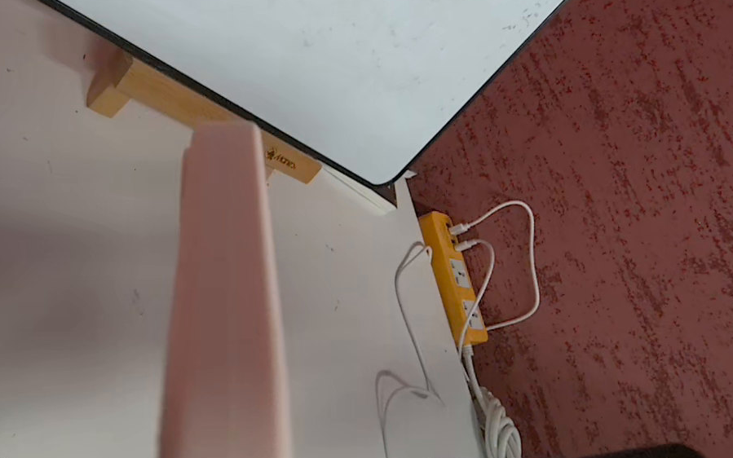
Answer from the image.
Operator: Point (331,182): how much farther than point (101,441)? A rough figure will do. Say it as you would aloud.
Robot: Thirty-one centimetres
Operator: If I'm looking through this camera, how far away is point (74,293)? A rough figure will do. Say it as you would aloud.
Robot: Twenty-nine centimetres
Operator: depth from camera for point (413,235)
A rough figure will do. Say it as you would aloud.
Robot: Seventy-three centimetres
